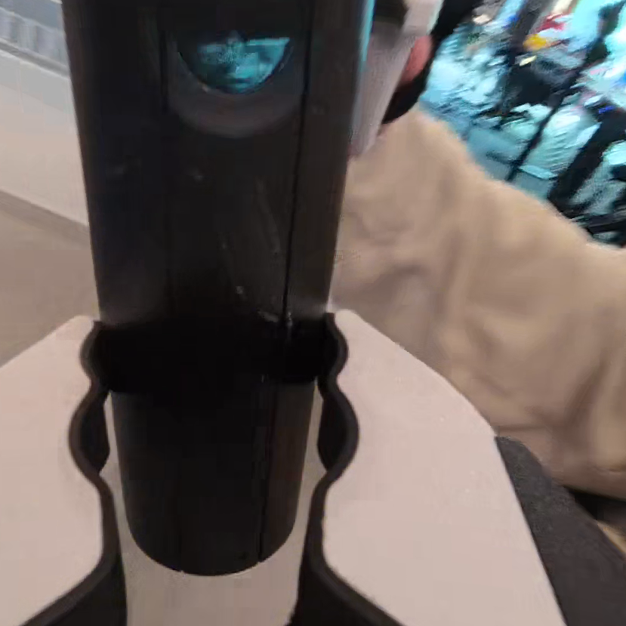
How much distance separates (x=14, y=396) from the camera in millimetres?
92

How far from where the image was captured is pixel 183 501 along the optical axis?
0.12 m

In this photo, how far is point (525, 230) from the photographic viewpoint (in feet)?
1.30

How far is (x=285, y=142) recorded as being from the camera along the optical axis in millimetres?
92

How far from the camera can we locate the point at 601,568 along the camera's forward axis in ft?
0.25

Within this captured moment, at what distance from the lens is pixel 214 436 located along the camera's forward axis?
0.379 ft

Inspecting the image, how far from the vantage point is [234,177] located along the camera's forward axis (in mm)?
92

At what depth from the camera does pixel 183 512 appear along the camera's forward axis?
0.12 meters
